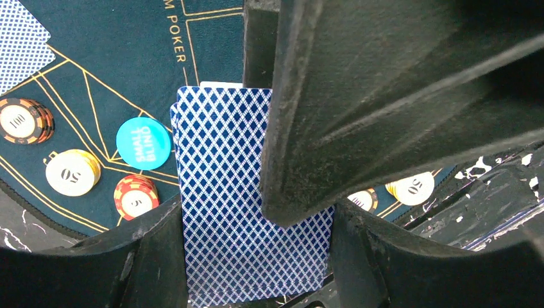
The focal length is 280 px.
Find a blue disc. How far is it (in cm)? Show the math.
Position in the image: (144, 141)
Opposite edges: (143, 117), (143, 169)
Size in pixels = 169 - 117 = 52 px
Actual size ≈ 4.9 cm
Distance = focal length × actual size / size in pixels = 280 × 4.9 / 52 = 26.4 cm
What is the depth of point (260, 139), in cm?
10.4
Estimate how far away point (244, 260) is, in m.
0.119
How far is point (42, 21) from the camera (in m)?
0.226
